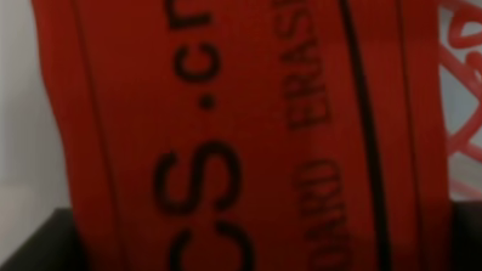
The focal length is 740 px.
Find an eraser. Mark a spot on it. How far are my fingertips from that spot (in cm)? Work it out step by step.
Where the fingertips would meet: at (265, 241), depth: about 12.0 cm
Eraser: at (234, 92), depth: about 10.6 cm
Forward = object depth - fingertip depth = 10.6 - 12.0 = -1.4 cm
Right of the fingertips: about -0.5 cm
Down from the fingertips: about -2.5 cm
Total distance = sqrt(forward^2 + right^2 + down^2) = sqrt((-1.4)^2 + (-0.5)^2 + (-2.5)^2) = 2.9 cm
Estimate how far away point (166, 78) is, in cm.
10.4
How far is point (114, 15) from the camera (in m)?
0.103
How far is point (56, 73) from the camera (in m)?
0.103
